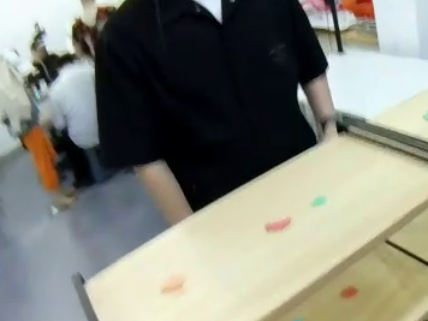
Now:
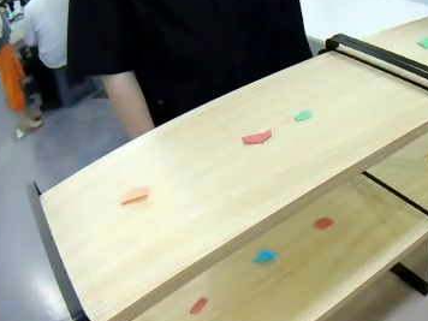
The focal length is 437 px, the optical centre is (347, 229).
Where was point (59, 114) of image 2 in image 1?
[92, 191]
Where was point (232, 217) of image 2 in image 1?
[259, 299]
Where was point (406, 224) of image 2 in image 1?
[427, 286]
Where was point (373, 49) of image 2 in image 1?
[378, 130]
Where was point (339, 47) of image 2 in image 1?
[349, 128]
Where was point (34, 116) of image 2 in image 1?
[67, 192]
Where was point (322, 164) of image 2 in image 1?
[337, 245]
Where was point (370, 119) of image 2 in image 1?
[380, 198]
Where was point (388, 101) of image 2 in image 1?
[396, 178]
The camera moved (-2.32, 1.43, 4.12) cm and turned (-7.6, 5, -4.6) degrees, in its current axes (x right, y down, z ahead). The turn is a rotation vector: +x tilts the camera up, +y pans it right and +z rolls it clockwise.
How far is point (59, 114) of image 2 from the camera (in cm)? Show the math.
Match in image 1: (92, 191)
Lens distortion: too large to triangulate
Depth ≈ 276.2 cm
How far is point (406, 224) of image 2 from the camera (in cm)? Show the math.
Match in image 1: (427, 286)
Lens distortion: small
Corrected for the turn = (427, 286) rotated by (7.6, -5, 4.6) degrees = (385, 232)
Shift in x = 385 - 406 = -21 px
Pixels from centre = 385 - 347 = 38 px
Depth = (focal length × move right - pixels from centre × move ahead) / shift = (437 × (-2.32) - 38 × 4.12) / (-21) = (-1013.84 - 156.56) / (-21) = -1170.4 / (-21) = 55.7 cm
